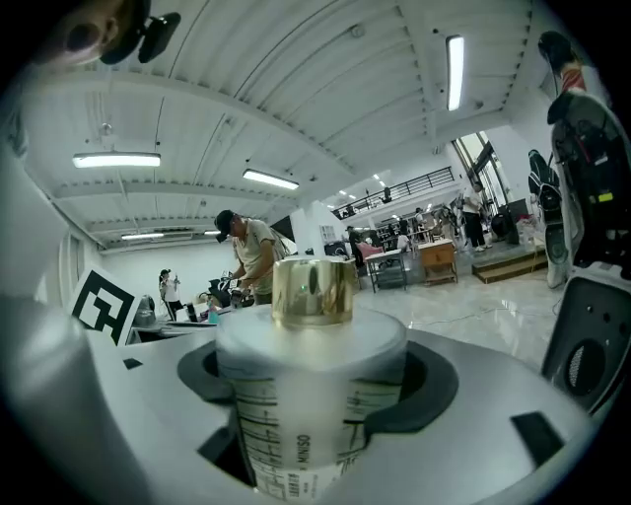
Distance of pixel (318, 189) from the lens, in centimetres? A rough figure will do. 386 centimetres
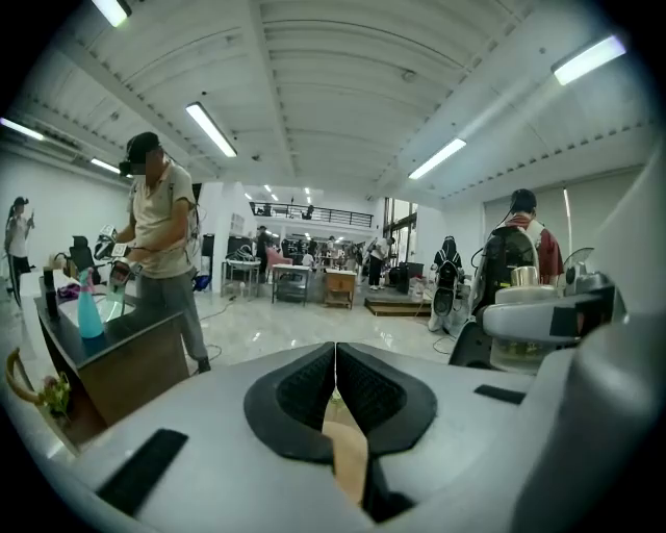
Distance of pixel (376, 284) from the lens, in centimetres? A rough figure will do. 418 centimetres
